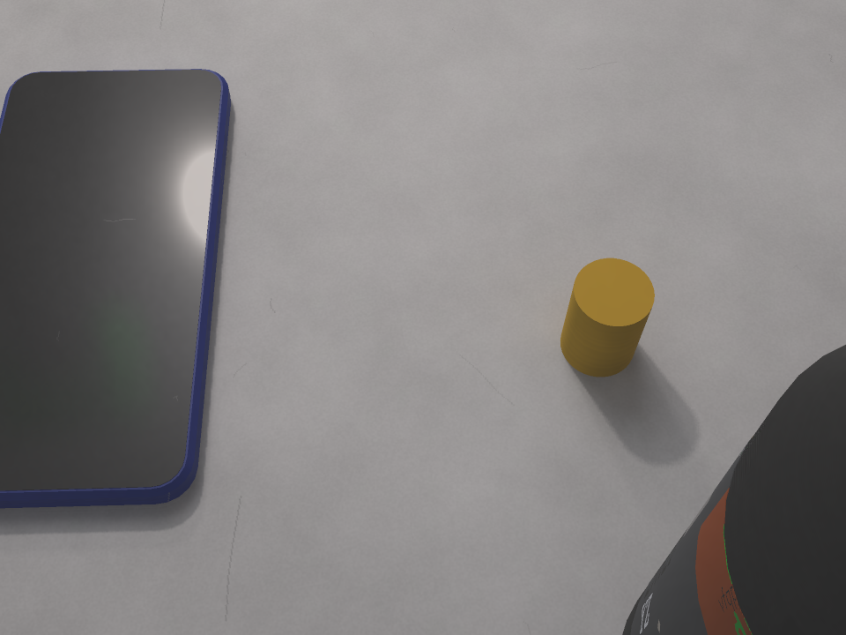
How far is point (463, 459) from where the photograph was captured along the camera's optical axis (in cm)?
25.9

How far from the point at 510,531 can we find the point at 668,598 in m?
0.067

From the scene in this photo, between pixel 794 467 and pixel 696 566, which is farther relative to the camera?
pixel 696 566

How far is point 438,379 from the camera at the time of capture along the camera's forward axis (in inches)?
10.65

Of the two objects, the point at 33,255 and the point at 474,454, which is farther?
the point at 33,255

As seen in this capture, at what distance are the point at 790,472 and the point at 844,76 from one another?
235mm

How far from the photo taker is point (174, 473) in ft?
0.812

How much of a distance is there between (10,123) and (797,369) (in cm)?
24.1

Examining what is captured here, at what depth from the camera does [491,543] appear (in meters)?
0.247

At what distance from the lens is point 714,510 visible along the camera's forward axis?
0.163m

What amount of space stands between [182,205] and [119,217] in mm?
18

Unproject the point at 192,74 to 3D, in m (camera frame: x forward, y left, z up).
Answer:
(0.316, 0.072, 0.076)

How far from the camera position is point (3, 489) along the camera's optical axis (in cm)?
24.5

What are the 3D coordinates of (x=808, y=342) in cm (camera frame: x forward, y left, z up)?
(27.7, -10.6, -0.7)

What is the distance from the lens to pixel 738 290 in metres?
0.286

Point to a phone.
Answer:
(107, 281)

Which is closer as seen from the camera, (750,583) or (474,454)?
(750,583)

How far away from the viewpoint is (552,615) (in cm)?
23.9
